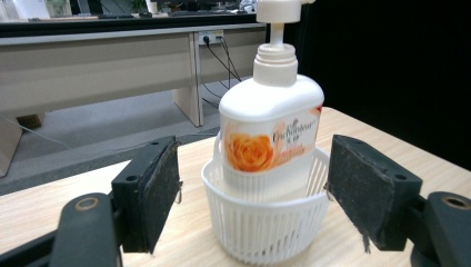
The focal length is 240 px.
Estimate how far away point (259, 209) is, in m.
0.207
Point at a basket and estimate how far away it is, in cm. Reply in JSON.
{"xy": [266, 230], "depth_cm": 22.0}
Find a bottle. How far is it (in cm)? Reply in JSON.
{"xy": [270, 107], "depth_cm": 18.3}
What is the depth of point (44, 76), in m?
1.215
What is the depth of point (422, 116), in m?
1.014
